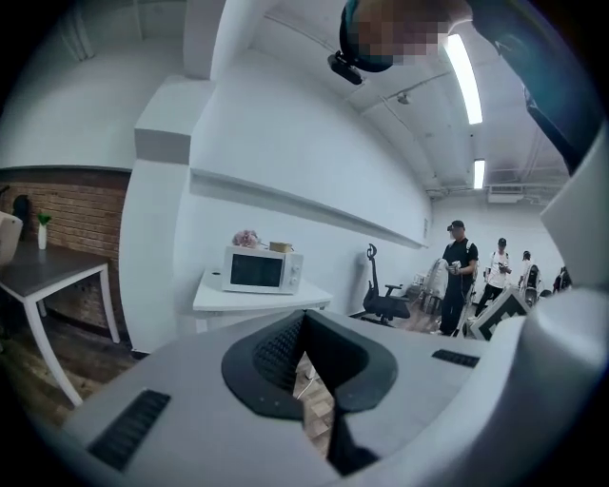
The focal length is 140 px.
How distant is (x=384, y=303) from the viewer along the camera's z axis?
157.9 cm

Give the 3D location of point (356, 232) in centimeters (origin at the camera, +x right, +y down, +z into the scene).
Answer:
(73.4, -11.7, 187.0)

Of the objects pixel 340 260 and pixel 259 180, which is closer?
pixel 259 180

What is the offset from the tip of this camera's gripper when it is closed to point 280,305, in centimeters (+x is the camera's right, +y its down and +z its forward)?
(-12.1, 28.2, 59.0)

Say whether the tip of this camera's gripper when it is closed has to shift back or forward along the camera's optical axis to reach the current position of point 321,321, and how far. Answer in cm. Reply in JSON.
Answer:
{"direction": "back", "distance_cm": 2.0}

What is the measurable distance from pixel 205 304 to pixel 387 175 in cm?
270.4

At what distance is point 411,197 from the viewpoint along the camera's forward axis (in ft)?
8.500

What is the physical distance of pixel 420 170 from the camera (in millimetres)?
2582

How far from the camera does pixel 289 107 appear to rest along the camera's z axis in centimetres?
109.7

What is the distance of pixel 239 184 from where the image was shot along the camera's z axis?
106.5 centimetres

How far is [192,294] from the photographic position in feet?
3.098

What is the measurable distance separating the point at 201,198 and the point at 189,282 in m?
0.668

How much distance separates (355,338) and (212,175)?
3.968 feet

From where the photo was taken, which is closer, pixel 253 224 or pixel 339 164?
pixel 253 224

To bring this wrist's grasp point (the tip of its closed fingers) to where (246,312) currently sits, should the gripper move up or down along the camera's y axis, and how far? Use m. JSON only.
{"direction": "down", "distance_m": 0.597}

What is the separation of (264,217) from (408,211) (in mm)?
2832

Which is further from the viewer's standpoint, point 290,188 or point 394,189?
point 394,189

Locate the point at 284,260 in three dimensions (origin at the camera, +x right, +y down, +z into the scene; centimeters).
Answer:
(-9.5, 10.5, 78.5)

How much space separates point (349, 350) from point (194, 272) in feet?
4.112

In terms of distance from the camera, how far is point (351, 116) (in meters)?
1.546

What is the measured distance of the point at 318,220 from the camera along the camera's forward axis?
5.002 feet

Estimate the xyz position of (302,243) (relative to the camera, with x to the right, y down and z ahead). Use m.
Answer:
(-0.001, 0.019, 1.438)

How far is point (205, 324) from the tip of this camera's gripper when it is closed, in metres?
0.718

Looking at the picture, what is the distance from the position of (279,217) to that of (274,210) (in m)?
0.075

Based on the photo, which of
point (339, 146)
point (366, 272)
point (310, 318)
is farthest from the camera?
point (366, 272)

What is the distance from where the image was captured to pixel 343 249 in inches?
69.03

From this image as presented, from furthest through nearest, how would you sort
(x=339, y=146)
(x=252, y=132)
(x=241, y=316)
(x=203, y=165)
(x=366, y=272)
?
(x=366, y=272) → (x=339, y=146) → (x=241, y=316) → (x=252, y=132) → (x=203, y=165)
